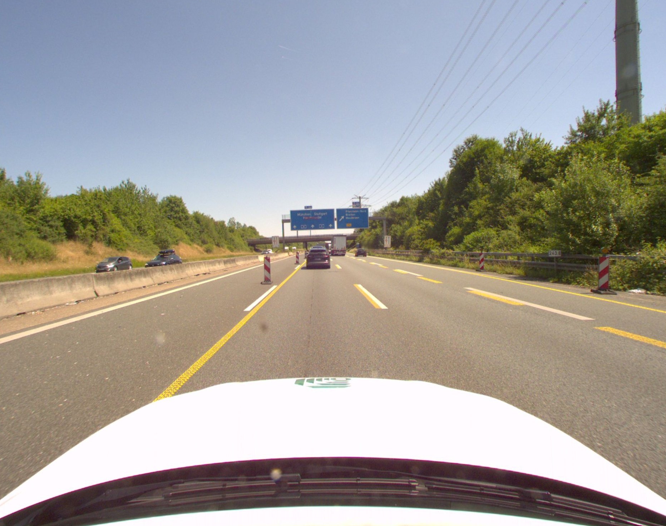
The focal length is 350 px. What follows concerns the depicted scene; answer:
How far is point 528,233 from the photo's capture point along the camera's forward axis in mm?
24208

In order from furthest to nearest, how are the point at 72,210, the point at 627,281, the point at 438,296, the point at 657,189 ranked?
1. the point at 72,210
2. the point at 657,189
3. the point at 627,281
4. the point at 438,296

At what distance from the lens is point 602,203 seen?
15.6 metres

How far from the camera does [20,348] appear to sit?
17.6ft

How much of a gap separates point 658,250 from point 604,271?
2.53 m

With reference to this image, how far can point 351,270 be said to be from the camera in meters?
23.4

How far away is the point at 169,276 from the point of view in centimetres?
1707

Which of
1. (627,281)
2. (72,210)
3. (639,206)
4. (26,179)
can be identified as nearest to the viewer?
(627,281)

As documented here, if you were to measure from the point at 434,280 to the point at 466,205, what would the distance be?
29.6m

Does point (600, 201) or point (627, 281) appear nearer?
point (627, 281)

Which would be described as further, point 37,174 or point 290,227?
point 290,227

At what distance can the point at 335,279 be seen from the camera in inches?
677

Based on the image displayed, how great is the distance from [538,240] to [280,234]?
4521 centimetres

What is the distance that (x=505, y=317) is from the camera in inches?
303

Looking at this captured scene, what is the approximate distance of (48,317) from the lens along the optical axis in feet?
26.2

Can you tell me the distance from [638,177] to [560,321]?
16080 millimetres

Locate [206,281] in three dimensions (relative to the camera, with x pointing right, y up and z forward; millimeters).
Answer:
(-6261, -853, 16866)

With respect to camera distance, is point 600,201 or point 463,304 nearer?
point 463,304

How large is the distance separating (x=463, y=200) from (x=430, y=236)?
5919mm

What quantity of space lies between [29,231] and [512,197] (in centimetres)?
4962

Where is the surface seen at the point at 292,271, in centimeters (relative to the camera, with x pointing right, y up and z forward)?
(-287, -53, 2384)

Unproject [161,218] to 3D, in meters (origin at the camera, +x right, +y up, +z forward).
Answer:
(-35.61, 9.13, 69.81)

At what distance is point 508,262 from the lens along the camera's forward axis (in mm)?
21335
